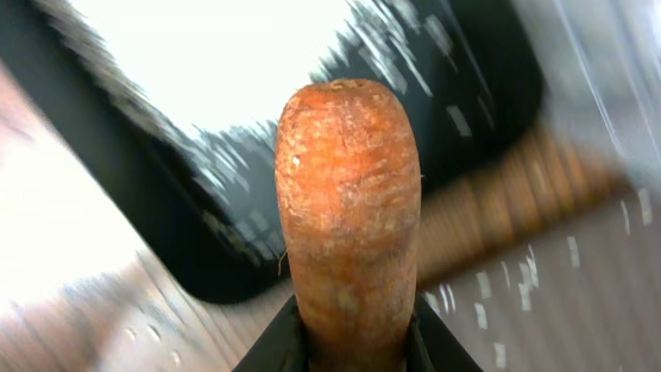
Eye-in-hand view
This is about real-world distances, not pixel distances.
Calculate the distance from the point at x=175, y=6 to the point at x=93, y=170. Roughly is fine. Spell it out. nine centimetres
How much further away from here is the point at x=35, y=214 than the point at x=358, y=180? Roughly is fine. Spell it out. fifteen centimetres
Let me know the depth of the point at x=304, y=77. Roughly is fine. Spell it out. nineteen centimetres
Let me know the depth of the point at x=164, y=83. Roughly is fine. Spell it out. nineteen centimetres
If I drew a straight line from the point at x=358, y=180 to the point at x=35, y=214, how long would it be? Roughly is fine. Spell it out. twenty-two centimetres
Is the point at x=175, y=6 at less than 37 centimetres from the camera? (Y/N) Y
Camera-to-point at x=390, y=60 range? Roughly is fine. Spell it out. nineteen centimetres
